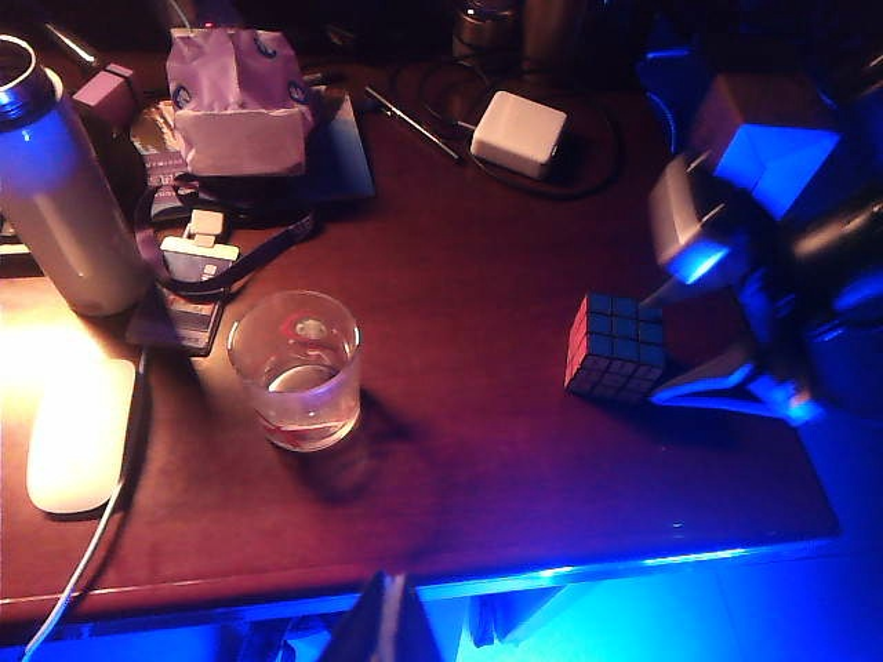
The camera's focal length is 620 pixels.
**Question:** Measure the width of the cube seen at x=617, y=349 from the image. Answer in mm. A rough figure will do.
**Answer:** Around 75 mm.

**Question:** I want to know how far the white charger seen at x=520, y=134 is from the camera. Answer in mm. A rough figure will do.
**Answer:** Around 615 mm.

